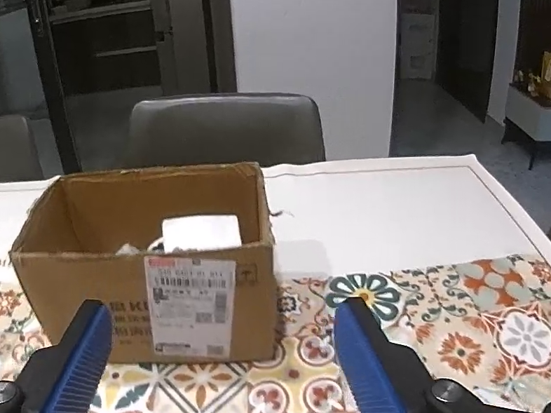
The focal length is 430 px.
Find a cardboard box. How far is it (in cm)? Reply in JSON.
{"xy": [178, 329], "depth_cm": 38.4}
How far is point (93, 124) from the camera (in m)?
2.972
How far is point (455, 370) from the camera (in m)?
0.367
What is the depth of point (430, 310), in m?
0.441
